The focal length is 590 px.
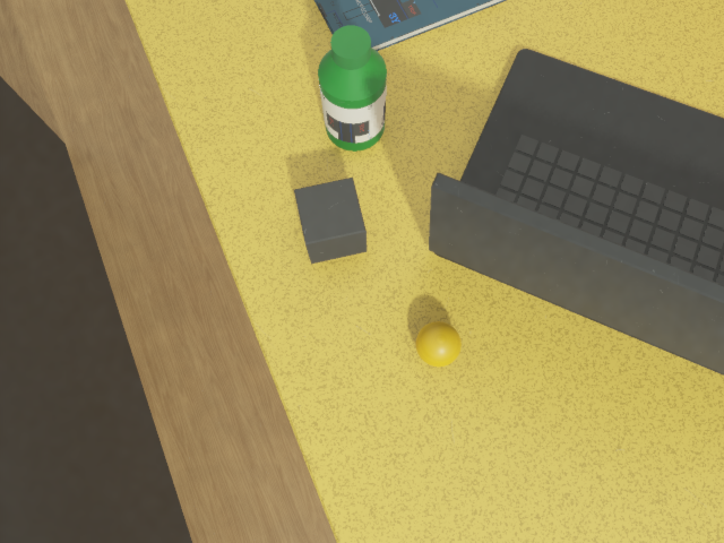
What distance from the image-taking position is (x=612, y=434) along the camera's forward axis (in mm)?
454

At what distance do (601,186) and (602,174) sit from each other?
0.01 metres

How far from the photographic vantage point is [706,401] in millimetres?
461

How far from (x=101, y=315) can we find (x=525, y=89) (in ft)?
3.03

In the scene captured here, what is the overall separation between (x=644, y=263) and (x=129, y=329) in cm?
115.4

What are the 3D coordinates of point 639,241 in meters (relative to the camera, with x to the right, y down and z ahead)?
(0.232, -0.025, 0.490)

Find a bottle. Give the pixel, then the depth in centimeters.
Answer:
[353, 89], 45.5 centimeters

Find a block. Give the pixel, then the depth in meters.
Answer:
[332, 220], 0.461 meters

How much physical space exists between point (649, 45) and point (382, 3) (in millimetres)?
261

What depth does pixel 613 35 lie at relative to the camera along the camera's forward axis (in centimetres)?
56.9

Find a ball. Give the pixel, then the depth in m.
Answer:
(438, 344), 0.443 m

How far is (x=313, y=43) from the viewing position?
57.3 cm

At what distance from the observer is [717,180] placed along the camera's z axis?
19.94 inches

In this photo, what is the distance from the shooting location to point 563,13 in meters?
0.58

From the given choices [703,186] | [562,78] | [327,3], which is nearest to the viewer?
[703,186]

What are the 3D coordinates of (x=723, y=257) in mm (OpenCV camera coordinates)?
(298, -12, 484)

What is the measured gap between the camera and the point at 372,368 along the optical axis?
47.3 cm

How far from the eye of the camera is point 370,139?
0.52 m

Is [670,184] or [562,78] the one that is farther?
[562,78]

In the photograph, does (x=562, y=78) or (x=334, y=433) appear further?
(x=562, y=78)
